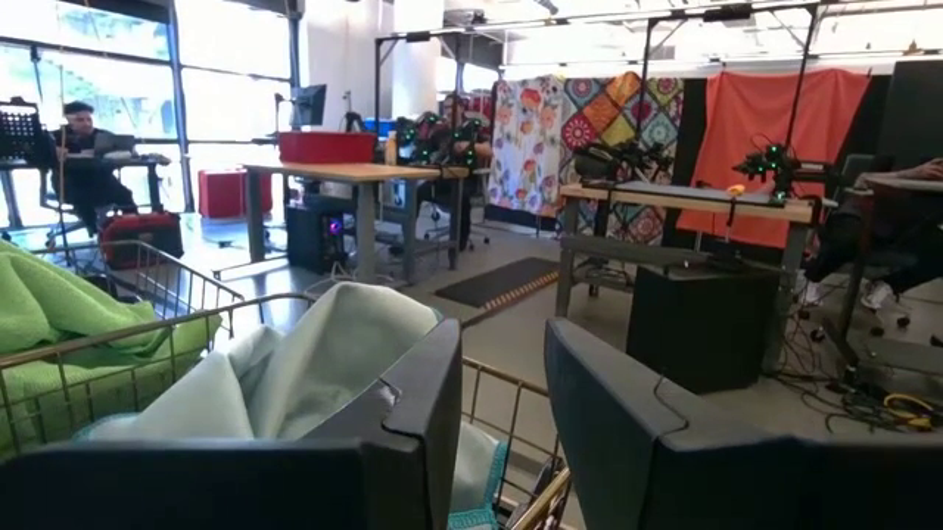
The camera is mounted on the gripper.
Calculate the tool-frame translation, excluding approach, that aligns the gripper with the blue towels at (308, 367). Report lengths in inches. Left: 4.1 inches, then down: 3.7 inches.
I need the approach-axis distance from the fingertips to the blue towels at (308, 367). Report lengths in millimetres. About 136 millimetres.
